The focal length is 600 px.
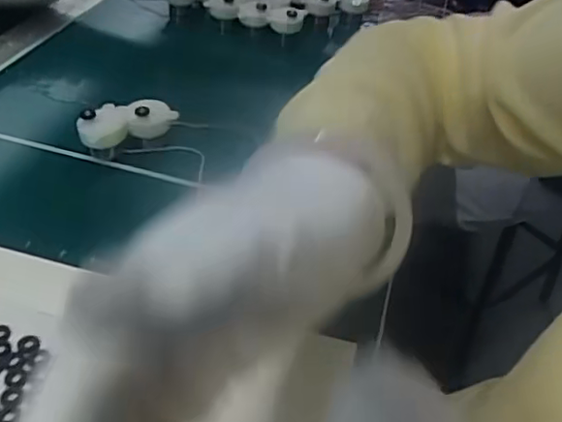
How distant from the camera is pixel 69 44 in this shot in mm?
563

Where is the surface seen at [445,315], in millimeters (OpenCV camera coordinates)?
(304, 193, 1102)

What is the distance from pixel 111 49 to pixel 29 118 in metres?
0.170

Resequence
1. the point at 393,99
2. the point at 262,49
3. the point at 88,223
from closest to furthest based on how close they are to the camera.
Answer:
the point at 393,99
the point at 88,223
the point at 262,49

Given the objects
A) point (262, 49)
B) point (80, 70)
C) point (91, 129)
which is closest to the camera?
point (91, 129)

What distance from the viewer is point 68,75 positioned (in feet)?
1.699

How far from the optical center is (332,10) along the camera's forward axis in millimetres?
622

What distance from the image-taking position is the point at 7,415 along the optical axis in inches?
10.64

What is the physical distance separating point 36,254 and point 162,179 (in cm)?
9.8

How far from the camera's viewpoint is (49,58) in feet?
1.747

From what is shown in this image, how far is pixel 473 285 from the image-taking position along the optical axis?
1093 mm

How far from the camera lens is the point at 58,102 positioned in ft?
1.542

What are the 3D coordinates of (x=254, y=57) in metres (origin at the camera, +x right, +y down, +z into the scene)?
(-0.026, -0.151, 0.586)

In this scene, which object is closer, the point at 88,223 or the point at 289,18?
the point at 88,223

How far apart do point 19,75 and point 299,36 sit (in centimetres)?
26.2

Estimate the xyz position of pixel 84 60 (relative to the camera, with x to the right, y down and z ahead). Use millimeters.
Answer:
(-183, -141, 556)

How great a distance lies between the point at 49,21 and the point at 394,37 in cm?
39.2

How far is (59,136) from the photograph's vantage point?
43.2 cm

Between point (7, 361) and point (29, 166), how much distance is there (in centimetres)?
16.6

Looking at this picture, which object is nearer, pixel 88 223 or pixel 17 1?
pixel 88 223

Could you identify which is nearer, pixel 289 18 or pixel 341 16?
pixel 289 18

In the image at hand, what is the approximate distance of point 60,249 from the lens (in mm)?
352

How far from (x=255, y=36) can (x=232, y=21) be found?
0.026 metres
